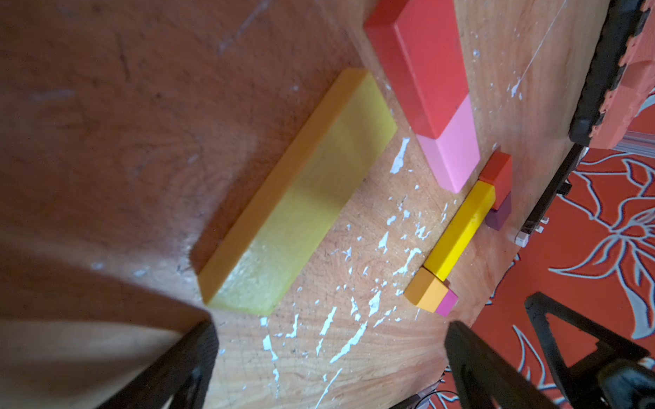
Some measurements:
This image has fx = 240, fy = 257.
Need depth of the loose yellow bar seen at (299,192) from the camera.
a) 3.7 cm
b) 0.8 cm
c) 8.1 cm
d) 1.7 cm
c) 8.1 cm
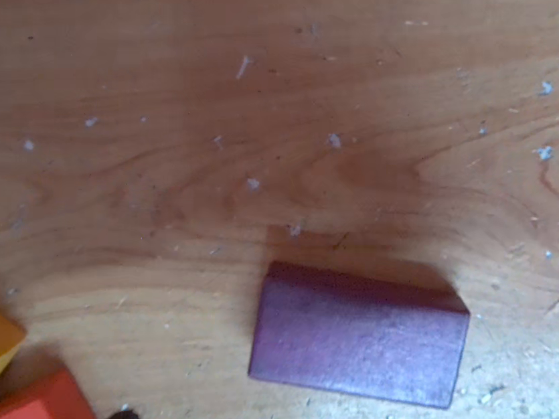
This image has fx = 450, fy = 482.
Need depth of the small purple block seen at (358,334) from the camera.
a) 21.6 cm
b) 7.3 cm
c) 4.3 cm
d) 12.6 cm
d) 12.6 cm
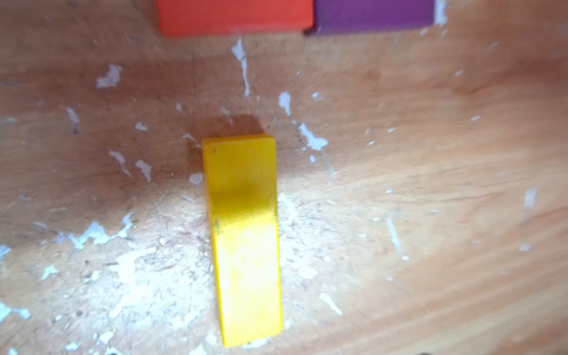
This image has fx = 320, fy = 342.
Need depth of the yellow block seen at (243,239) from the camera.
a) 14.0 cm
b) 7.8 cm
a) 14.0 cm
